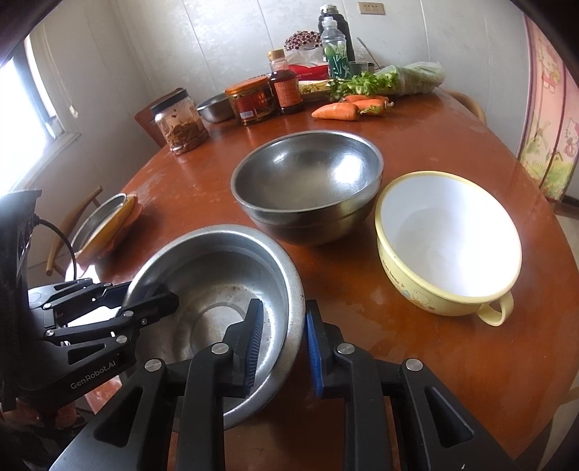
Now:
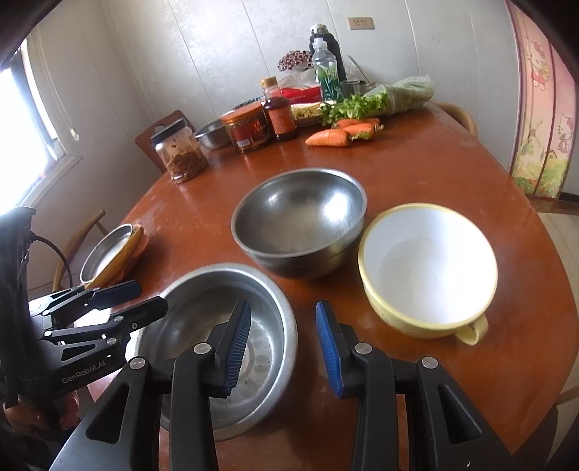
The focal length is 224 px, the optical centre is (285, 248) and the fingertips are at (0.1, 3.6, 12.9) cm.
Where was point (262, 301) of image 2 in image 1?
[263, 267]
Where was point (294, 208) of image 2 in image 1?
[301, 169]
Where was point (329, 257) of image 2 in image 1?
[341, 217]
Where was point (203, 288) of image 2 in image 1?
[196, 254]
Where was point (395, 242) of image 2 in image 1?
[413, 210]
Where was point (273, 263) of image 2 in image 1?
[277, 221]
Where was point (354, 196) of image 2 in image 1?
[368, 158]
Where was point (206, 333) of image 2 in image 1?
[198, 306]
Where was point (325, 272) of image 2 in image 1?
[336, 237]
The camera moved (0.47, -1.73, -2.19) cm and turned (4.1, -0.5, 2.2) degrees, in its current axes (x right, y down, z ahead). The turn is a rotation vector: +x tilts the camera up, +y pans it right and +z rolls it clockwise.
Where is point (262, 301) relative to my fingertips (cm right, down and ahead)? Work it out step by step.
Same point in image 1: (263, 267)
Lens distortion: small
With the camera's turn undone = (263, 267) rotated by (-4.1, 0.5, -2.2) degrees = (266, 284)
Shift in y = 284 − 301 = -17 px
Pixels from centre = 284 − 248 = 36 px
Depth = (focal length × move down − pixels from centre × move ahead) ÷ shift = (224 × (-1.73) − 36 × (-2.19)) ÷ (-17) = (-387.52 − (-78.84)) ÷ (-17) = -308.68 ÷ (-17) = 18.2 cm
Right of the camera = (x − centre x) × depth ÷ focal length = (262 − 285) × 18.2 ÷ 224 = -1.9 cm
Down from the camera = (y − centre y) × depth ÷ focal length = (301 − 248) × 18.2 ÷ 224 = 4.3 cm
Offset = (right, down, depth) − fingertips = (-1.9, 4.3, 18.2) − (0.1, 3.6, 12.9) = (-2.0, 0.7, 5.3) cm
Between the fingers? no
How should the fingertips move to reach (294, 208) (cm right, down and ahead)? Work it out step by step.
Same point in image 1: (301, 169)
Lens distortion: too large to triangulate
Estimated depth ≈ 22.3 cm
Right of the camera = (x − centre x) × depth ÷ focal length = (294 − 285) × 22.3 ÷ 224 = 0.9 cm
Down from the camera = (y − centre y) × depth ÷ focal length = (208 − 248) × 22.3 ÷ 224 = -4.0 cm
Offset = (right, down, depth) − fingertips = (0.9, -4.0, 22.3) − (0.1, 3.6, 12.9) = (0.8, -7.6, 9.4) cm
Between the fingers? no
